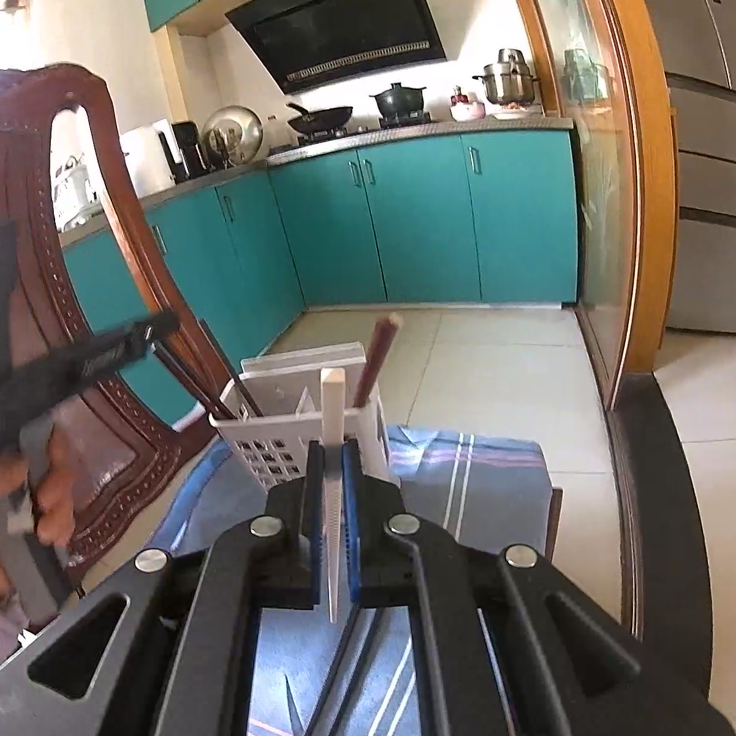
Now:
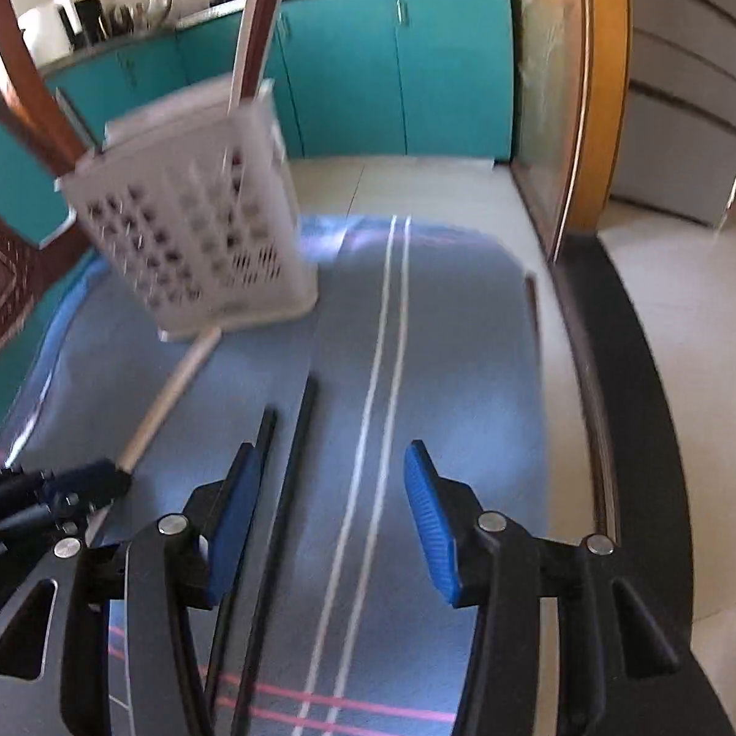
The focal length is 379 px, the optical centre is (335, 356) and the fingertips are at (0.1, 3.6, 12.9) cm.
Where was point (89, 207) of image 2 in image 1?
[239, 443]
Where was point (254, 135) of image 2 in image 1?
[366, 423]
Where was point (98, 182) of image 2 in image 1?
[249, 432]
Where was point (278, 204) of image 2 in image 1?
[379, 458]
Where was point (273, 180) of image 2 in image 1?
[377, 445]
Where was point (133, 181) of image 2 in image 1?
[276, 437]
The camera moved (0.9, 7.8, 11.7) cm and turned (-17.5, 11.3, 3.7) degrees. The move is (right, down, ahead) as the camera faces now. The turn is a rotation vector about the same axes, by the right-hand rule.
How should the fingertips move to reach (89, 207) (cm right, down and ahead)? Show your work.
Same point in image 1: (239, 443)
Lens distortion: too large to triangulate
Depth ≈ 18.4 cm
Right of the camera ≈ -15.2 cm
Down from the camera ≈ -9.3 cm
Offset = (right, down, depth) − fingertips = (-15.2, -9.3, 18.4) − (0.1, 3.6, 12.9) = (-15.3, -12.9, 5.5) cm
Would the fingertips close on that exact spot? no
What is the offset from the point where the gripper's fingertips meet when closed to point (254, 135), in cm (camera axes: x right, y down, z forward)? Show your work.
Same point in image 1: (366, 423)
Lens distortion: too large to triangulate
Depth ≈ 16.7 cm
Right of the camera ≈ -4.2 cm
Down from the camera ≈ -11.4 cm
Offset = (right, down, depth) − fingertips = (-4.2, -11.4, 16.7) − (0.1, 3.6, 12.9) = (-4.3, -15.0, 3.8) cm
Would the fingertips close on that exact spot? no
